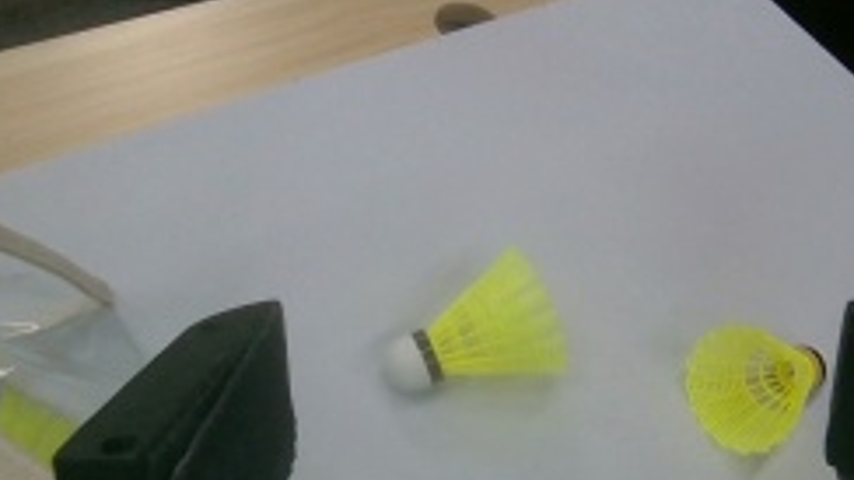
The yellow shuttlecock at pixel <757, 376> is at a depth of 390mm.
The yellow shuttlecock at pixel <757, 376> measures 58mm across.
